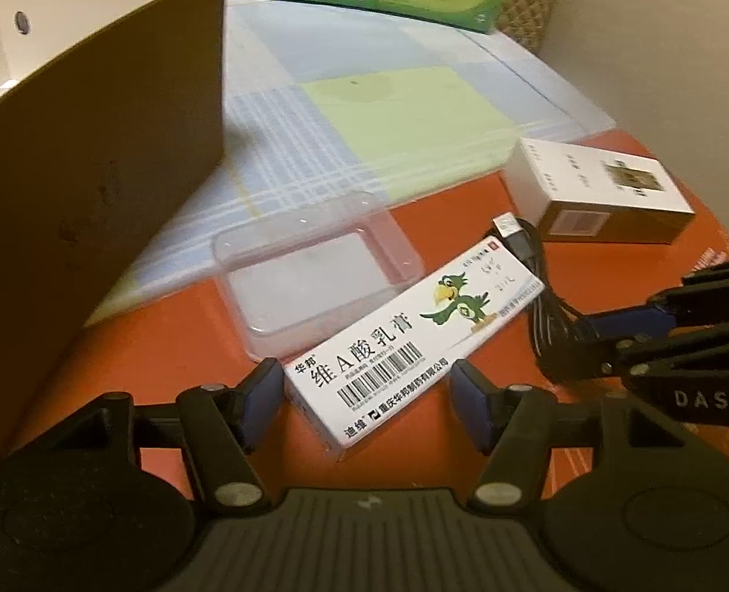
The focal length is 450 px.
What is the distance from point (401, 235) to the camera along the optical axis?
23.4 cm

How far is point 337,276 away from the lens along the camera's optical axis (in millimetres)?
217

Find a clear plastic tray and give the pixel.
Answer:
(315,269)

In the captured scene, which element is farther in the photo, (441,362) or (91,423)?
(441,362)

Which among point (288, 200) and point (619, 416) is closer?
point (619, 416)

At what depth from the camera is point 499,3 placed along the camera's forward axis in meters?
0.385

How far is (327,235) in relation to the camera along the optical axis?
22.9 cm

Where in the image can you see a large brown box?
[65, 179]

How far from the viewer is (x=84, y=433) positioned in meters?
0.076

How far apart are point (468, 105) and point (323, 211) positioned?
0.577 feet

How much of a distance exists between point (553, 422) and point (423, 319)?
0.098 m

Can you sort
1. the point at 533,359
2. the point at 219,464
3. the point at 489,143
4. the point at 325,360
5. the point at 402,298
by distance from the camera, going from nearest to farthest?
the point at 219,464, the point at 325,360, the point at 402,298, the point at 533,359, the point at 489,143

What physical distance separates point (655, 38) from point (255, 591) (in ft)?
3.133

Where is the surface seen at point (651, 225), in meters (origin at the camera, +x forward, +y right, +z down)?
(0.262, 0.202, -0.045)

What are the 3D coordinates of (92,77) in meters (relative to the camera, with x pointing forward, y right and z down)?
(0.115, -0.092, -0.071)

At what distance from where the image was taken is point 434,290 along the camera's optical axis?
7.49 inches

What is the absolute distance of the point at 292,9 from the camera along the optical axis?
1.241 feet

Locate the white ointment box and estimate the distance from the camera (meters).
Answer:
(409, 340), 0.176 meters

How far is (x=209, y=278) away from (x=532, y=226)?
0.171m

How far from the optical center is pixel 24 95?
90 mm
